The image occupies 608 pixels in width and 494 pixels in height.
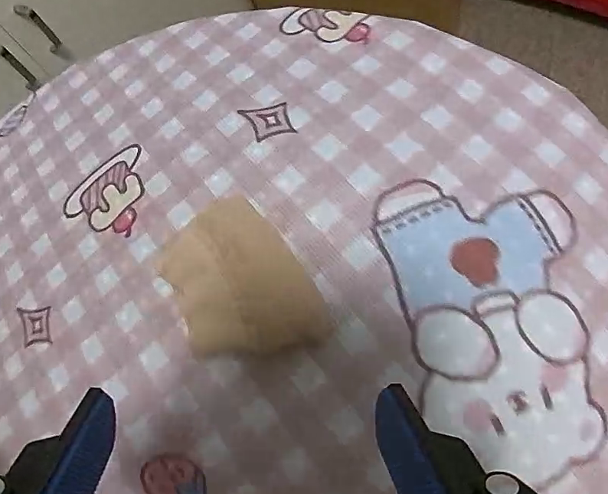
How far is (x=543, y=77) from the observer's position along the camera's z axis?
209 mm

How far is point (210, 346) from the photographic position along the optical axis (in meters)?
0.176

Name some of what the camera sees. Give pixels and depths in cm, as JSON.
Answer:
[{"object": "crumpled paper", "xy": [243, 290], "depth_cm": 17.1}]

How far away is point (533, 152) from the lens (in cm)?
19.3

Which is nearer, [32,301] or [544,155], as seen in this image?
[544,155]

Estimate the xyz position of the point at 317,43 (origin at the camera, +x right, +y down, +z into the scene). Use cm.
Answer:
(0.9, -11.1, 24.2)

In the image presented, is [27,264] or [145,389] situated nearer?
[145,389]

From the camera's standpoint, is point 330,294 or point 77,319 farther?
point 77,319

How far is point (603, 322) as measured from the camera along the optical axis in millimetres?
160

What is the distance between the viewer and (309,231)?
7.94 inches

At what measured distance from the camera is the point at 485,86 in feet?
0.692

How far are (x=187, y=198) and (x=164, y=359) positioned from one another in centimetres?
7.7

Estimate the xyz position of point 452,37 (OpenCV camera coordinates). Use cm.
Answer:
(8.1, -11.1, 22.6)

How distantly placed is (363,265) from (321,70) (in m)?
0.109

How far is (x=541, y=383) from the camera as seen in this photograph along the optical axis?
158mm

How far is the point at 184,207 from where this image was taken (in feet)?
0.720

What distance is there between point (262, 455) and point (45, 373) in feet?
0.385

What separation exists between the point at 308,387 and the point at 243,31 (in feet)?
0.665
